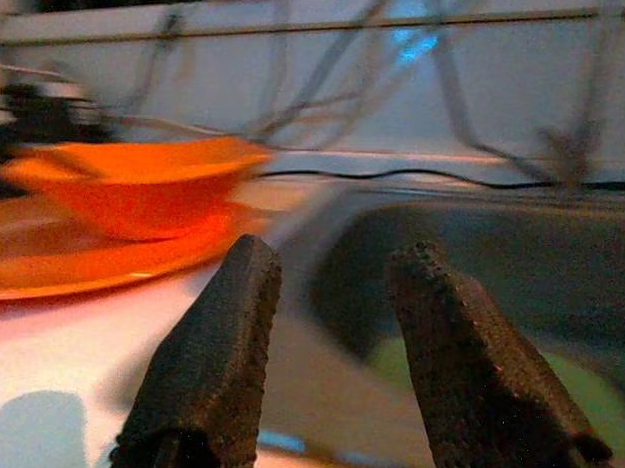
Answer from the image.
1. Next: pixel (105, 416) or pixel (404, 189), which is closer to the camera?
pixel (105, 416)
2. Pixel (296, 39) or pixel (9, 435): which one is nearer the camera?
pixel (9, 435)
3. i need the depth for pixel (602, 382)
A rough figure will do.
420 mm
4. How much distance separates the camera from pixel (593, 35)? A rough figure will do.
446 mm
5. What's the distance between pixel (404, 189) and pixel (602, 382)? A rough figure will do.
295 mm
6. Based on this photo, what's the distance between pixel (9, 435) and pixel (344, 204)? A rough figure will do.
361 mm
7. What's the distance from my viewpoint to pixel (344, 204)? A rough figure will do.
450 mm
